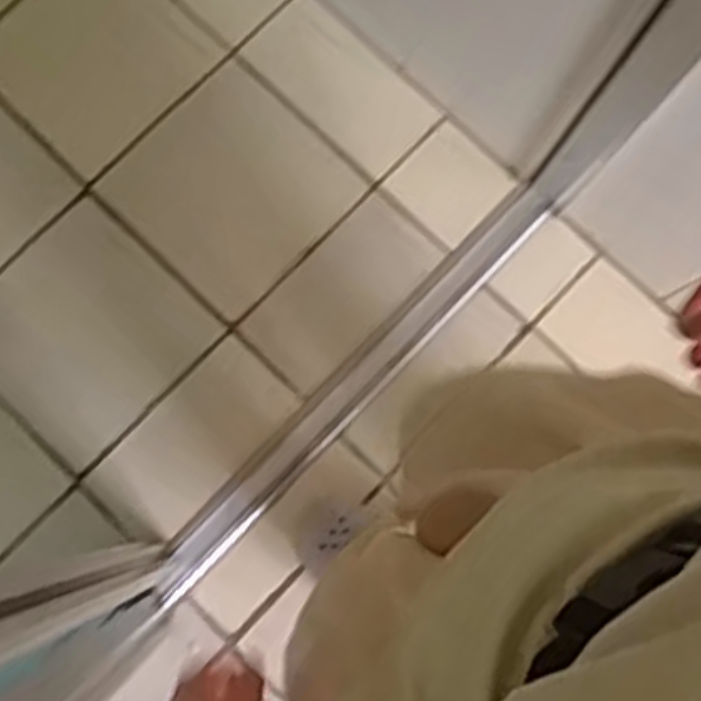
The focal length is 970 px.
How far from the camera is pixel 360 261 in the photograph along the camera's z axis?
1435mm

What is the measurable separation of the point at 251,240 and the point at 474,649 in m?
1.035

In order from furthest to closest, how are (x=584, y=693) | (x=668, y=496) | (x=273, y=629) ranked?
(x=273, y=629)
(x=668, y=496)
(x=584, y=693)

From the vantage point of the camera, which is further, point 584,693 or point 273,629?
point 273,629

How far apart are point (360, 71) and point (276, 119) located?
0.146 meters

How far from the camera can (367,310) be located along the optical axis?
1.428 metres

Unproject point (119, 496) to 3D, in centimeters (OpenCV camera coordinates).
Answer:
(-32.3, 20.1, 134.8)

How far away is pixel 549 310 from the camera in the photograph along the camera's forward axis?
1433mm

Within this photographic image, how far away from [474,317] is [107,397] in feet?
1.779

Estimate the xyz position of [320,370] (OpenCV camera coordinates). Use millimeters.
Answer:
(-46, 27, 1398)

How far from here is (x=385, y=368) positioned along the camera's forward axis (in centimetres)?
141.5

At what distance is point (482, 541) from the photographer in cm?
52.6

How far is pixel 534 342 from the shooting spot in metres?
1.429

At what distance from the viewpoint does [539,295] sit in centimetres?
143.8

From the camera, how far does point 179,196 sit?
1428 millimetres

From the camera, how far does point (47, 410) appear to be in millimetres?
1360

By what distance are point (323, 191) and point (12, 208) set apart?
1.520ft

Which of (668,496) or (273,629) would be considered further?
(273,629)

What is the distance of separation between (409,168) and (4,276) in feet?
2.025

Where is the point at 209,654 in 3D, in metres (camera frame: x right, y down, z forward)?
(-0.188, 0.399, 1.296)

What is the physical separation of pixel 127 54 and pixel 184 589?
79.8 centimetres

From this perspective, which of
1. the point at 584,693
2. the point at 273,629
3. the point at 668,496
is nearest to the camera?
the point at 584,693
